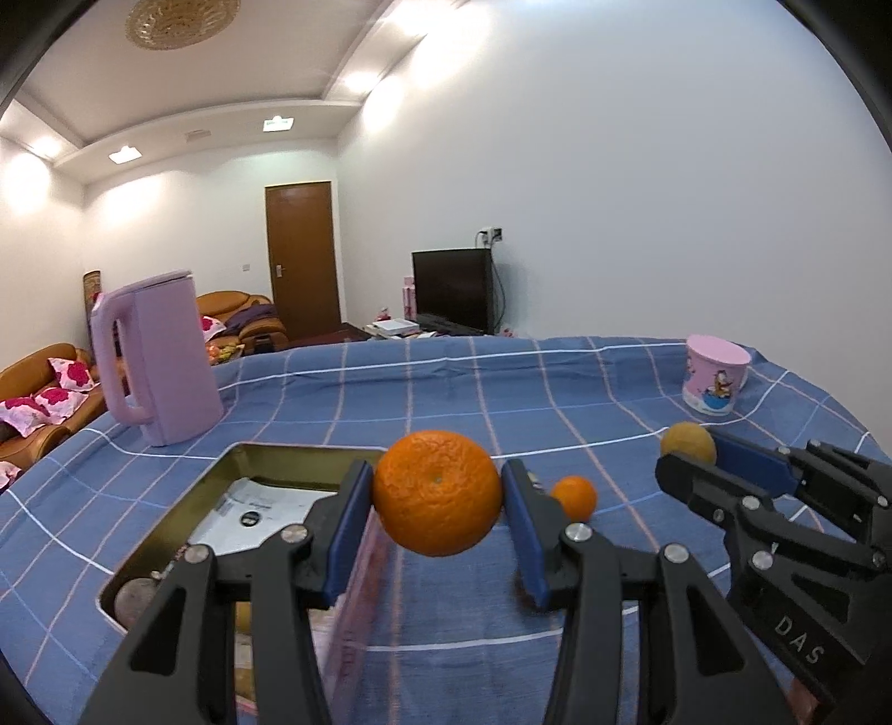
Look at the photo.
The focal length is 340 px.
In the frame, the small yellow fruit at pixel 689,439 relative to the small orange fruit at pixel 438,487 is on the right.
Taking the small yellow fruit at pixel 689,439 as reference, the blue checked cloth at pixel 456,650 appears on the left side in the photo.
the on-screen vertical direction for getting the small yellow fruit at pixel 689,439 to the blue checked cloth at pixel 456,650 is down
Vertical direction in the photo, the blue checked cloth at pixel 456,650 to the small orange fruit at pixel 438,487: up.
